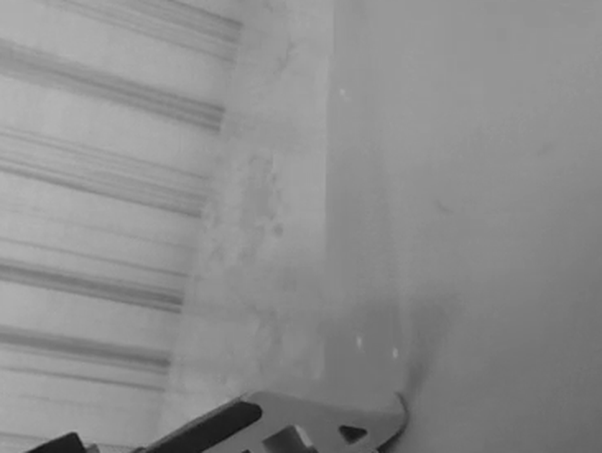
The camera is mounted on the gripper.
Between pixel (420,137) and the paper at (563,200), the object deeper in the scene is pixel (420,137).
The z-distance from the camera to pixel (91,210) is 73.3 centimetres.
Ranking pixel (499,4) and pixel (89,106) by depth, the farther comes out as pixel (89,106).
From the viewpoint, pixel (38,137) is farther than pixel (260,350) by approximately 25.3 centimetres.
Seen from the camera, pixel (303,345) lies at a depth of 39.0 centimetres.
